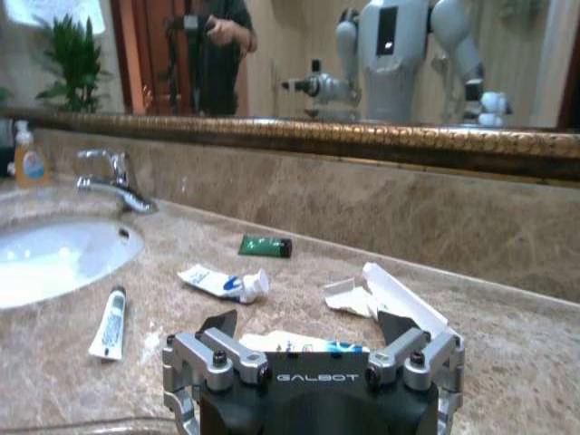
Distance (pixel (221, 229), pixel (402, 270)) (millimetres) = 383
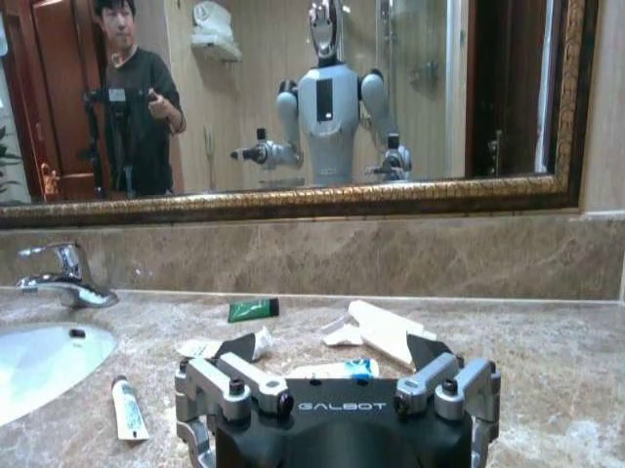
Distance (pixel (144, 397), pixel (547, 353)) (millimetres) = 584
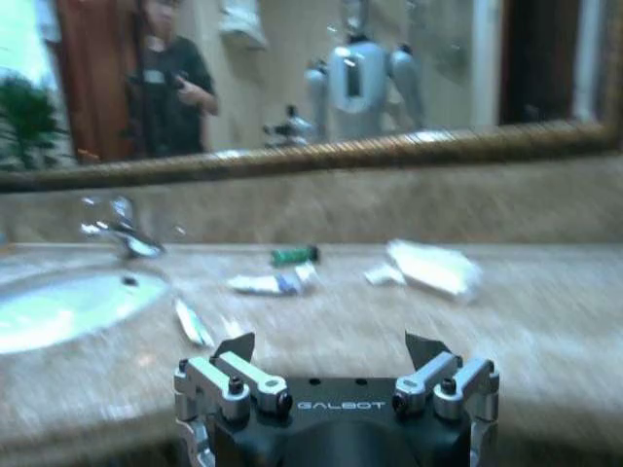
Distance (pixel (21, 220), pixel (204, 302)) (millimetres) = 780
